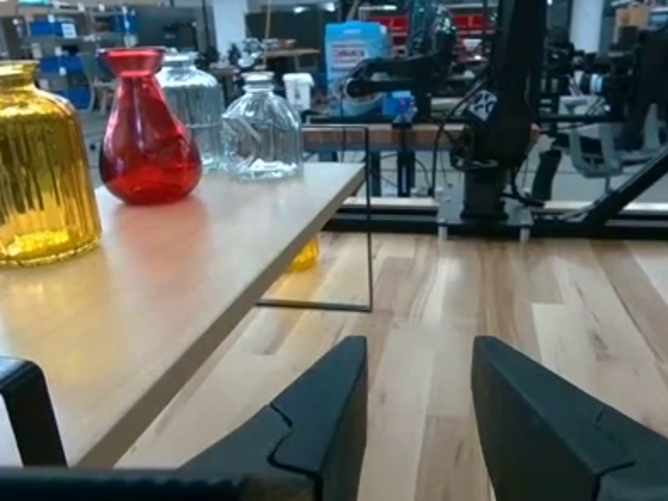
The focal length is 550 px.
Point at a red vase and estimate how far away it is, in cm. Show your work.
Position in the image: (152, 166)
Edges: (151, 48), (151, 203)
Apparent span = 203 - 48 = 155 px
Real span ≈ 10.3 cm
Depth = focal length × real span / apparent span = 550 × 10.3 / 155 = 36.5 cm
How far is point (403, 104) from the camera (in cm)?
198.0
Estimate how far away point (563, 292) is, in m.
0.58
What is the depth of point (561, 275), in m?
0.62
